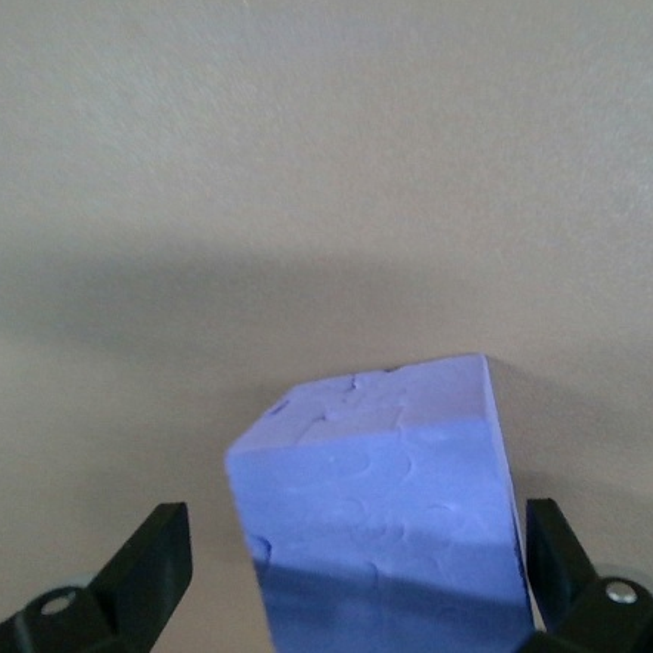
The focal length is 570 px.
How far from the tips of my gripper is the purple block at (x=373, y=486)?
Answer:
approx 4.9 cm
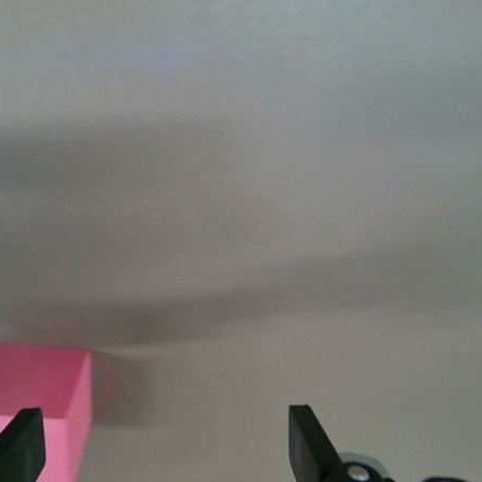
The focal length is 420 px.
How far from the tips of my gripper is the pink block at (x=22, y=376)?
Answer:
approx 11.6 cm
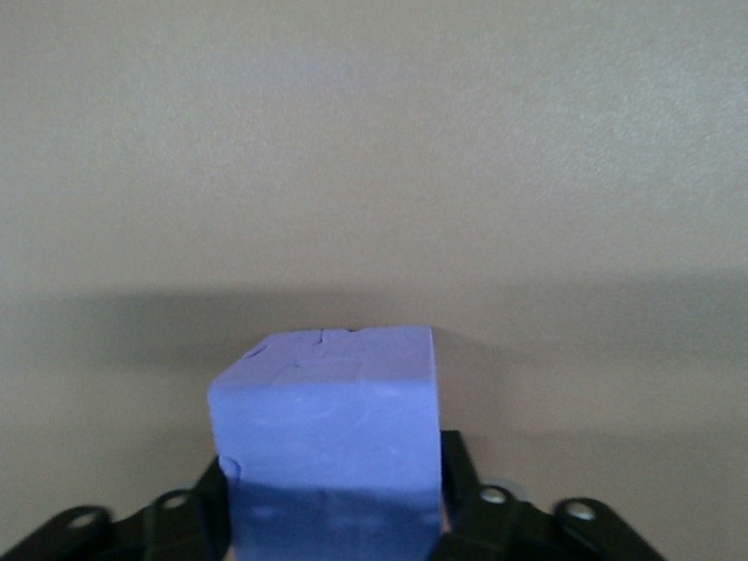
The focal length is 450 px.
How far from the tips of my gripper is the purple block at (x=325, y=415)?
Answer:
approx 5.2 cm
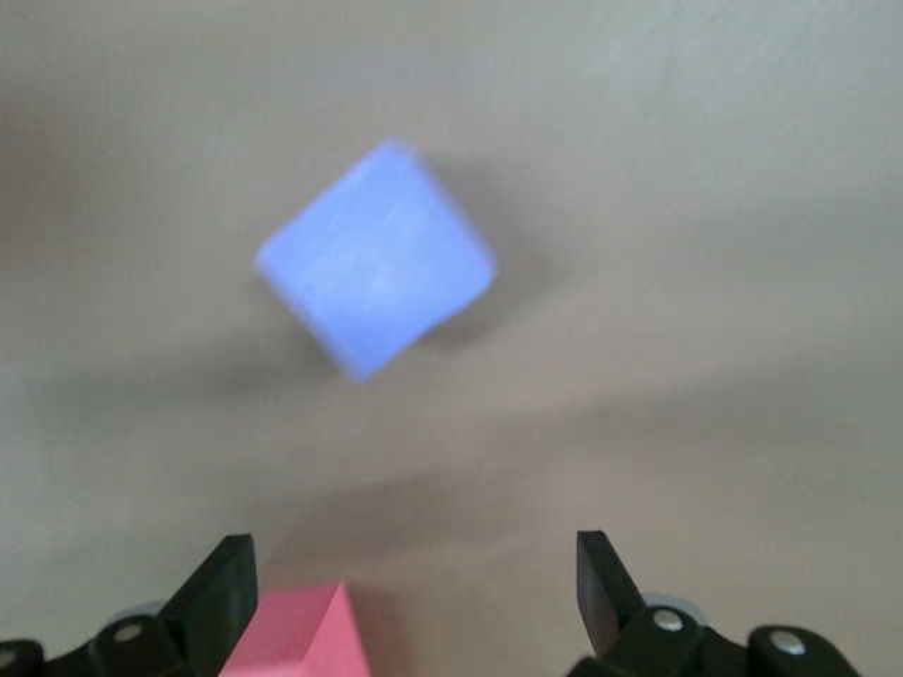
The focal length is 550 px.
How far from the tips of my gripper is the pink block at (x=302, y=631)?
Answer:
approx 13.1 cm
